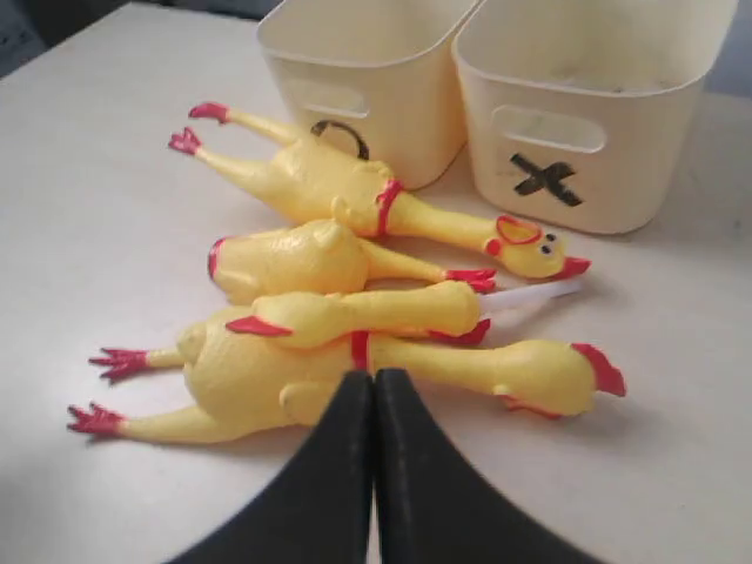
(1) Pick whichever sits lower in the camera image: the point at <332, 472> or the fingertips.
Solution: the point at <332, 472>
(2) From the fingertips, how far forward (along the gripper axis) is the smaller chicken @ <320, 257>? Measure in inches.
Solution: 11.4
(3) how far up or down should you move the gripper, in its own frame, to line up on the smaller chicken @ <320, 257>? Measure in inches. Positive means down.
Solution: 2.9
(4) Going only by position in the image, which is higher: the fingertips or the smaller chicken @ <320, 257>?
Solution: the smaller chicken @ <320, 257>
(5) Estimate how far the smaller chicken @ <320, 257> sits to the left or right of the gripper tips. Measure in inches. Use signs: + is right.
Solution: -1.4
